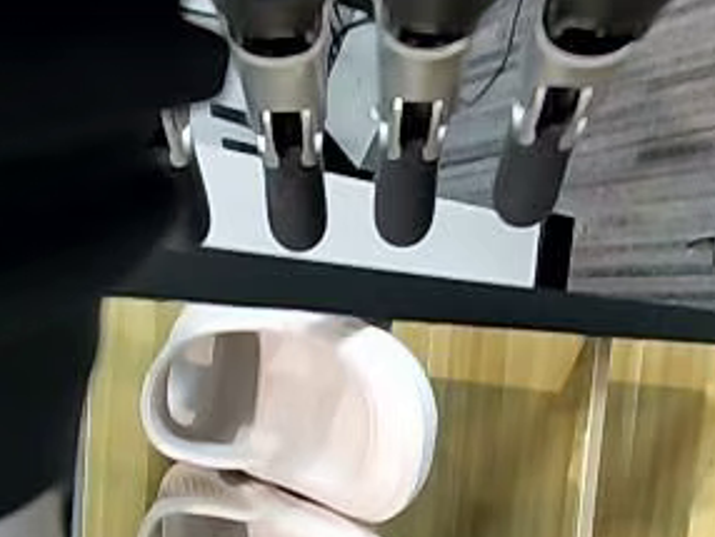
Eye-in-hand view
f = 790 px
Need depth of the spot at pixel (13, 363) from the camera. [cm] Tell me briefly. The depth of the spot at pixel (13, 363) is 5 cm.
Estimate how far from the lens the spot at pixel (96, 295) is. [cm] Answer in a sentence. The z-distance from the camera to the spot at pixel (96, 295) is 6 cm.
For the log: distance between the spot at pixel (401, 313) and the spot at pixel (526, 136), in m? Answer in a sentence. A straight line from the spot at pixel (401, 313) to the spot at pixel (526, 136) would be 0.21 m long.
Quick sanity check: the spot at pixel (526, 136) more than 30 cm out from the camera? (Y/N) N
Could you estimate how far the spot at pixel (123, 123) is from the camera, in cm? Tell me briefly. The spot at pixel (123, 123) sits 6 cm from the camera.
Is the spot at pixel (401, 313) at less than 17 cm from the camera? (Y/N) N
